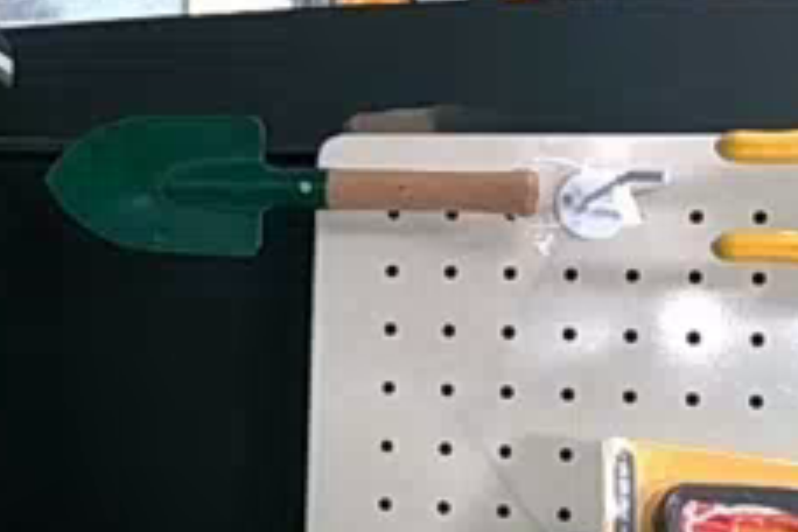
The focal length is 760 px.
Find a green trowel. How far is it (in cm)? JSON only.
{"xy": [155, 183], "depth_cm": 33.4}
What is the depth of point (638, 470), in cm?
30.1
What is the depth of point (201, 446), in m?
0.45
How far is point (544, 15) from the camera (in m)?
0.43
